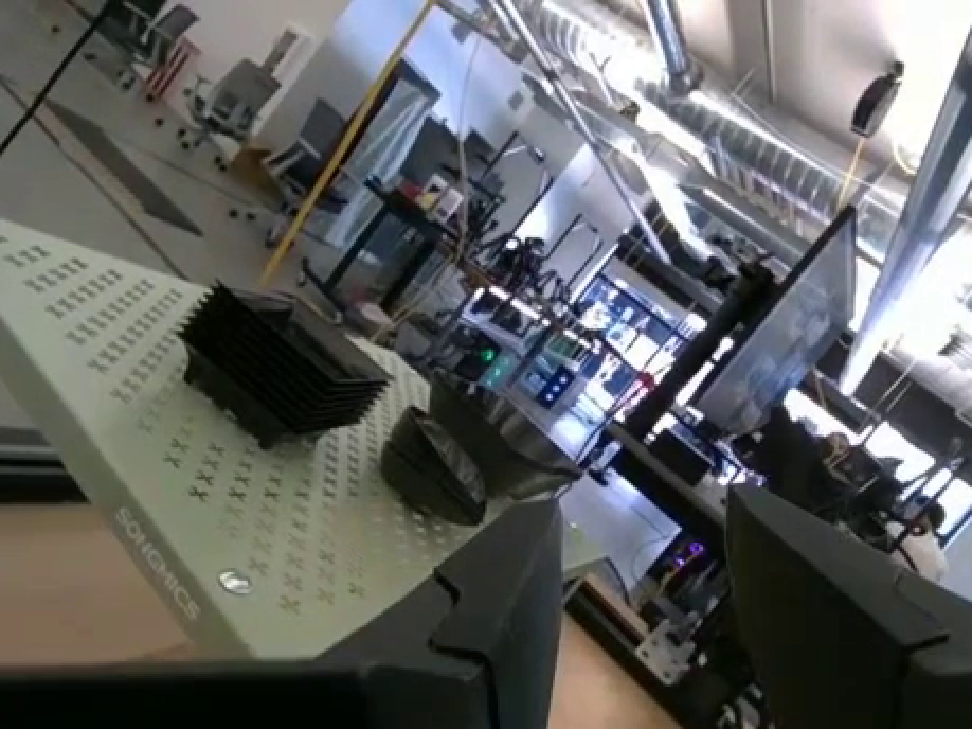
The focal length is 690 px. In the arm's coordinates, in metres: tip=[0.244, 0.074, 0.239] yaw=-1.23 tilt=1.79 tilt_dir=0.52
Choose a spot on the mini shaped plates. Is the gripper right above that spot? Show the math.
Mini shaped plates: pixel (282, 361)
Where the gripper would land: below the image
Error right in the image ≈ -0.104 m
Error up in the image ≈ 0.144 m
Image right, in the arm's axes = (cos(yaw), sin(yaw)) = (cos(-1.23), sin(-1.23)) = (0.334, -0.942)
Image up, in the arm's axes = (-sin(yaw), cos(yaw)) = (0.942, 0.334)
Move = error right × image right + error up × image up = -0.104 × (0.334, -0.942) + 0.144 × (0.942, 0.334) = (0.101, 0.146) m
Target = tip + move = (0.244, 0.074) + (0.101, 0.146) = (0.345, 0.220) m
Length of the move = √(0.101² + 0.146²) = 0.178 m
Lined up (within 0.02 m)? 0.178 ≥ 0.02, so no
